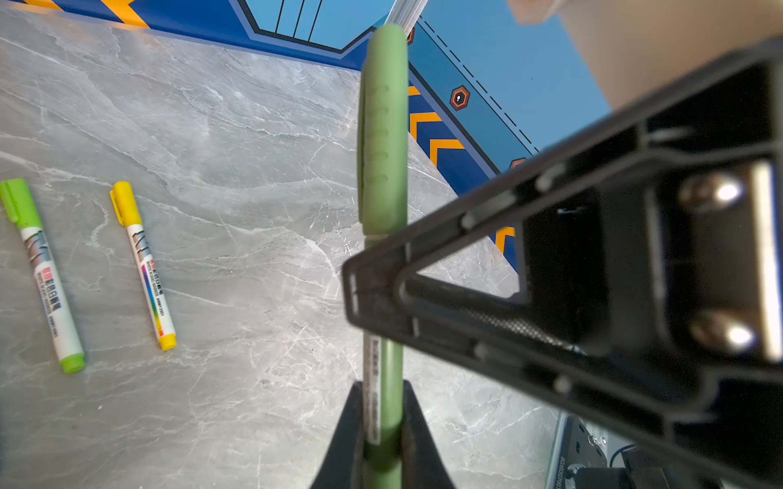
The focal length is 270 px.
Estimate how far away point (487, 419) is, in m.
0.322
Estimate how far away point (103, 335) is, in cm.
18.5
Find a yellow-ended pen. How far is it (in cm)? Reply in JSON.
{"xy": [120, 194], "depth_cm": 22.7}
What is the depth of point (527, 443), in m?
0.337
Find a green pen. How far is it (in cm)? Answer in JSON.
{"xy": [58, 320], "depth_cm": 17.1}
